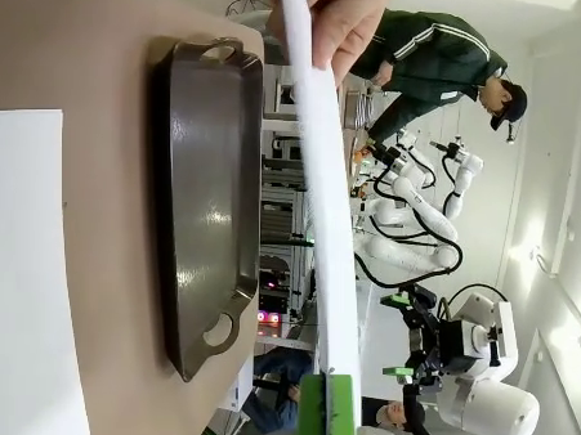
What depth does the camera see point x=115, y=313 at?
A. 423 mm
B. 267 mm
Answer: A
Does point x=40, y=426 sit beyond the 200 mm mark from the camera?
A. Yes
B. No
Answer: A
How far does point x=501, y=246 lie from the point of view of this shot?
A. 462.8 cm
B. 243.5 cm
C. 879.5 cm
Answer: A
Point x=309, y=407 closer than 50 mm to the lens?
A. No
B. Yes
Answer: A
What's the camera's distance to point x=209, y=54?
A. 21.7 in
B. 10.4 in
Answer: A
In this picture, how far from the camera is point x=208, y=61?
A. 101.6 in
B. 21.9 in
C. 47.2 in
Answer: B
